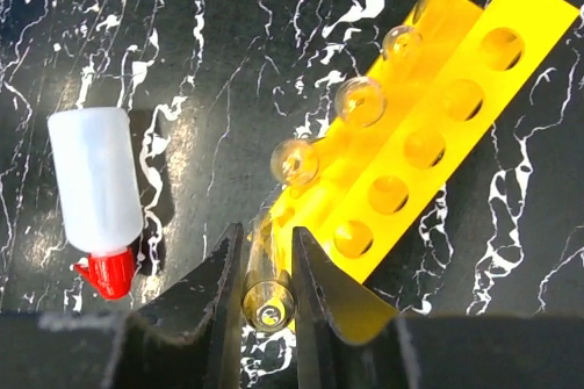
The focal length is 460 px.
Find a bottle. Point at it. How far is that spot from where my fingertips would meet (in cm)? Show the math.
Where the fingertips would meet: at (268, 234), depth ~ 14.9 cm
Bottle: at (89, 137), depth ~ 33.1 cm
Ahead = object depth - fingertip depth = 33.1 - 14.9 = 18.2 cm
Right of the fingertips ~ -13.3 cm
Down from the fingertips ~ -4.6 cm
Straight-line distance = sqrt(ahead**2 + right**2 + down**2) = sqrt(18.2**2 + (-13.3)**2 + (-4.6)**2) = 23.0 cm
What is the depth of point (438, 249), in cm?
33.8
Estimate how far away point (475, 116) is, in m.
0.24
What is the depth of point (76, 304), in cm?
40.9
